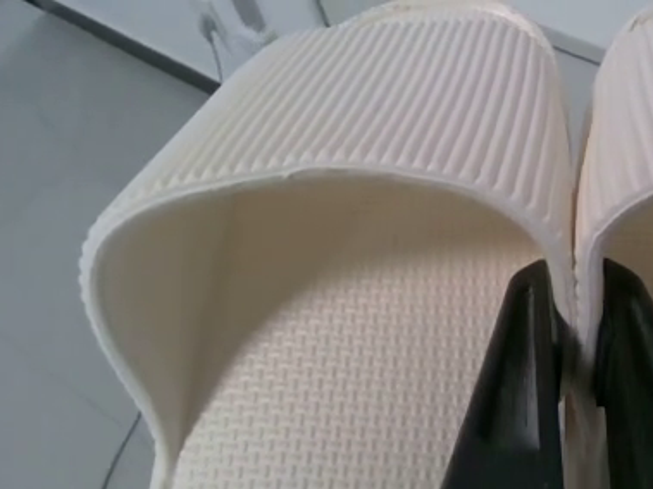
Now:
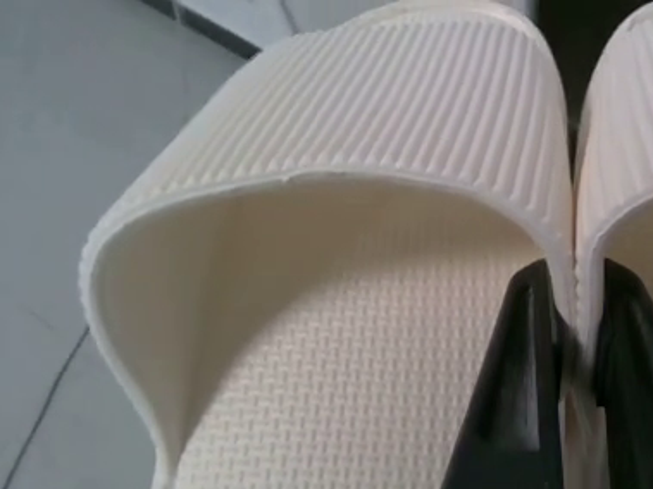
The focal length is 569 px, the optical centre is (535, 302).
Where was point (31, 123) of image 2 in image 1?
[78, 208]
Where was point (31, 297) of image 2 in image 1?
[82, 386]
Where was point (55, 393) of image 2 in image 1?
[108, 486]
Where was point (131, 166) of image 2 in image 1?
hidden
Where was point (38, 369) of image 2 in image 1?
[90, 462]
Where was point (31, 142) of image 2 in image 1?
[79, 227]
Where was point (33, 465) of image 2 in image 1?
out of view
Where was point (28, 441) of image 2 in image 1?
out of view
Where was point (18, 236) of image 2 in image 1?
[67, 324]
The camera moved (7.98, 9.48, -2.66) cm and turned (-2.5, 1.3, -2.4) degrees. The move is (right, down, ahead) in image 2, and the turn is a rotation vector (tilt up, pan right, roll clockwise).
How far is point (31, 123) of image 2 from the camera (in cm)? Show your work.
In image 1: (78, 208)
Lens distortion: small
With the camera's turn undone = (78, 208) rotated by (2.5, -1.3, 2.4) degrees = (57, 160)
Disparity in y = 160 - 123 = 37 px
Pixels from centre = 160 - 302 = -142 px
Depth = (focal length * move down - pixels from centre * move ahead) / disparity = (569 * 9.48 - (-142) * (-2.66)) / 37 = (5394.12 - 377.72) / 37 = 5016.4 / 37 = 135.6 cm
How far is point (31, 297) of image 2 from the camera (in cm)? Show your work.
In image 1: (82, 386)
Lens distortion: small
With the camera's turn undone = (82, 386) rotated by (2.5, -1.3, 2.4) degrees = (60, 343)
Disparity in y = 343 - 297 = 46 px
Pixels from centre = 343 - 302 = 41 px
Depth = (focal length * move down - pixels from centre * move ahead) / disparity = (569 * 9.48 - 41 * (-2.66)) / 46 = (5394.12 - (-109.06)) / 46 = 5503.18 / 46 = 119.6 cm
